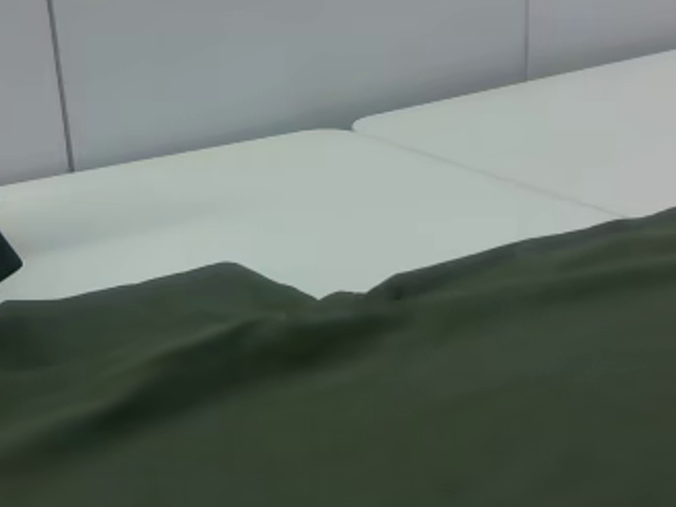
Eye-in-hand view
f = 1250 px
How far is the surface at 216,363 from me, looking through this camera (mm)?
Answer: 496 mm from the camera.
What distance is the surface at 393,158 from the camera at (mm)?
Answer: The camera is 830 mm from the surface at 393,158.
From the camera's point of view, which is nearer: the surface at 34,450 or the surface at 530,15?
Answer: Should be the surface at 34,450.
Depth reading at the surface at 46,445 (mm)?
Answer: Estimated at 434 mm.
